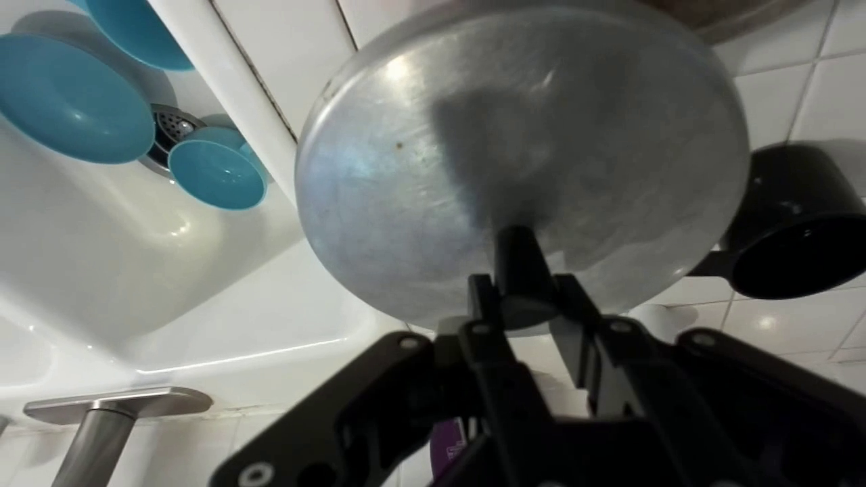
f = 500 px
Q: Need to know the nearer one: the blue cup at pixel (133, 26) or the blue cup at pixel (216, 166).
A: the blue cup at pixel (133, 26)
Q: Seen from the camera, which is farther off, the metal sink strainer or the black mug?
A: the metal sink strainer
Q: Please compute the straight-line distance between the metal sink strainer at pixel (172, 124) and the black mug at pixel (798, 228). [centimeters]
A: 55.4 centimeters
